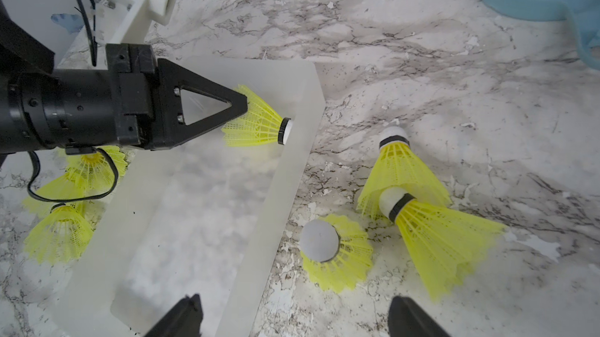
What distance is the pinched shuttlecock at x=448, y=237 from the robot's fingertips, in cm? 12.9 centimeters.
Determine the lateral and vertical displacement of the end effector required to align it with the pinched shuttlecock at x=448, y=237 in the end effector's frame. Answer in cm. 10.5 centimeters right, 2.4 centimeters down.
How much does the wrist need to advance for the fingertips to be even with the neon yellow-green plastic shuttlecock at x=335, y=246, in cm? 6.4 centimeters.
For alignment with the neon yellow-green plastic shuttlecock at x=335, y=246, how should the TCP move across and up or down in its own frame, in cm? 2.9 centimeters right, 2.6 centimeters down.
